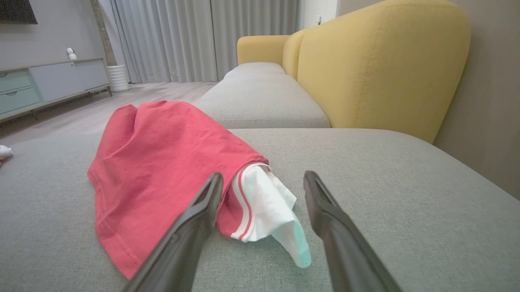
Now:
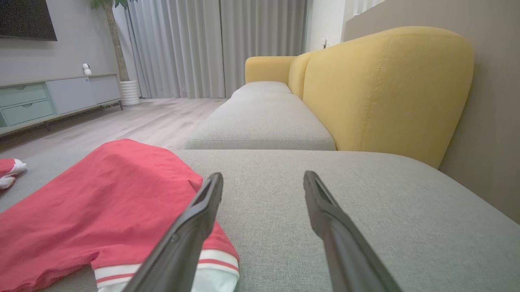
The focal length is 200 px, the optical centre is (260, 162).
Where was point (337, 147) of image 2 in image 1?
[331, 125]
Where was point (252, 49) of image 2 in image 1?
[245, 30]
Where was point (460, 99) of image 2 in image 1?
[455, 73]
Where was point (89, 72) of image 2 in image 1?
[74, 57]
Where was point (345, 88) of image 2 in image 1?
[340, 64]
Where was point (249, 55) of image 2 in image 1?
[241, 35]
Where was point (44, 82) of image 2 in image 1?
[27, 69]
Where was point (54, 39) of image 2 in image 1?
[34, 22]
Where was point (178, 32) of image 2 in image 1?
[165, 11]
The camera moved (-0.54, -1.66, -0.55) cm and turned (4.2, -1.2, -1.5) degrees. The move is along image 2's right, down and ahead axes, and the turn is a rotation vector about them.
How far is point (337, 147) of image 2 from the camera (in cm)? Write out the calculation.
In image 1: (331, 125)
Lens distortion: small
Corrected for the turn = (331, 125) rotated by (-4.2, 1.2, 1.5) degrees = (336, 142)
Shift in y = 142 - 147 = -5 px, too small to triangulate
Depth by eye ~ 76.8 cm
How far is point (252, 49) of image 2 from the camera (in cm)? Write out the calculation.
In image 1: (245, 30)
Lens distortion: small
Corrected for the turn = (245, 30) rotated by (-4.2, 1.2, 1.5) degrees = (253, 50)
Shift in x = 253 - 252 = 1 px, too small to triangulate
Depth by eye ~ 344.4 cm
